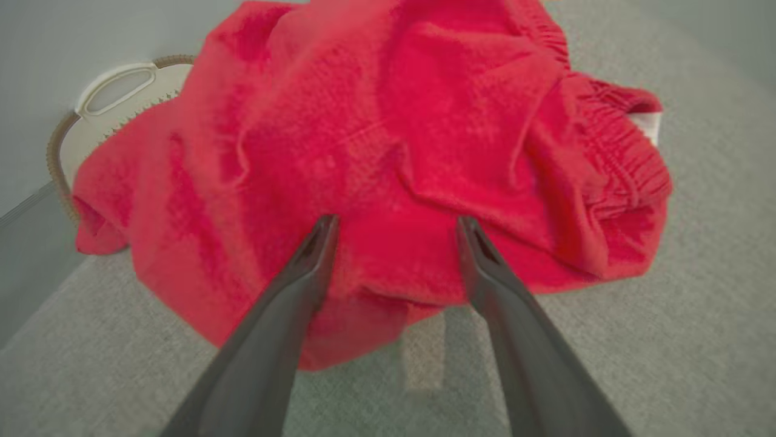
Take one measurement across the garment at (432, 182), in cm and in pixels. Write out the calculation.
True span ≈ 23.8 cm
Edge pixels: (71, 190), (670, 178)
Apparent span = √((670 − 71)² + (190 − 178)²) = 599 px
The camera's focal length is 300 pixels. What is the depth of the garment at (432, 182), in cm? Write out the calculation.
Depth = focal length × true span / apparent span = 300 × 23.8 / 599 = 11.9 cm
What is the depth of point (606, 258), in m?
0.099
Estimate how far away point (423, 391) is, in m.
0.105
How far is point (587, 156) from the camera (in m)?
0.103
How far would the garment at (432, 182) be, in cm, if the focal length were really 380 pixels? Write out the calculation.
Depth = focal length × true span / apparent span = 380 × 23.8 / 599 = 15.1 cm
